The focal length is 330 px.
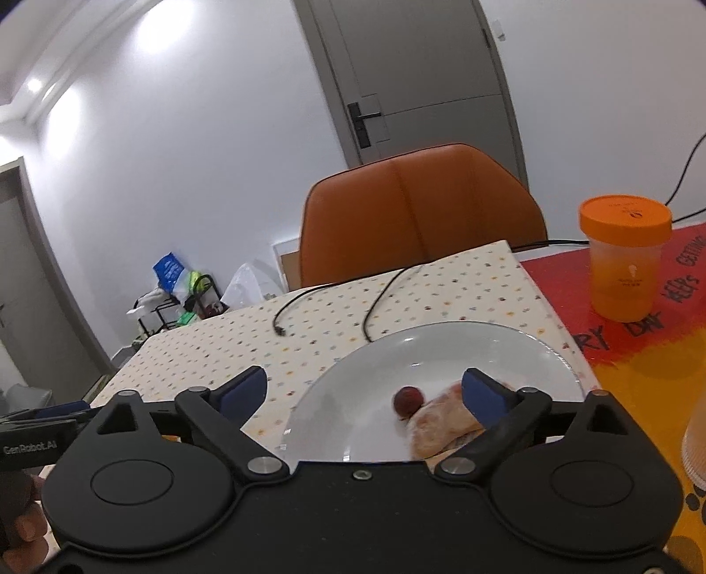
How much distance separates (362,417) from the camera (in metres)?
0.255

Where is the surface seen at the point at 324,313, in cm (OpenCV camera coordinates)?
(-5.1, 2.9, 44.9)

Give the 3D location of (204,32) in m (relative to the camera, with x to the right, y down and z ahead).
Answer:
(-0.865, -1.426, 1.229)

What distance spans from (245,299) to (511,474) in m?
1.747

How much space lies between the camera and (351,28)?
4.023ft

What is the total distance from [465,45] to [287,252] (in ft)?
4.740

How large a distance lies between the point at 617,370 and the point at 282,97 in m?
1.710

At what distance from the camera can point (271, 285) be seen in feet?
5.716

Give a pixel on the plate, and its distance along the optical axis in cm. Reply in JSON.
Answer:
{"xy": [353, 398], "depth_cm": 26.3}

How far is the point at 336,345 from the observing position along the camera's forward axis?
373 millimetres

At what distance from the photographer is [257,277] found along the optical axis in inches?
66.18

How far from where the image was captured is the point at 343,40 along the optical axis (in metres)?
1.257

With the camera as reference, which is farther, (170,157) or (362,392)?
(170,157)

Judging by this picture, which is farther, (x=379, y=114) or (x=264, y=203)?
(x=264, y=203)

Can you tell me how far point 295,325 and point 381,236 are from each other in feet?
0.838

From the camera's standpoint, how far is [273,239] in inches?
69.68

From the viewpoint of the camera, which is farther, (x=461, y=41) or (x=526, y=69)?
(x=461, y=41)

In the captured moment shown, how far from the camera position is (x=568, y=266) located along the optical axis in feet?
1.225
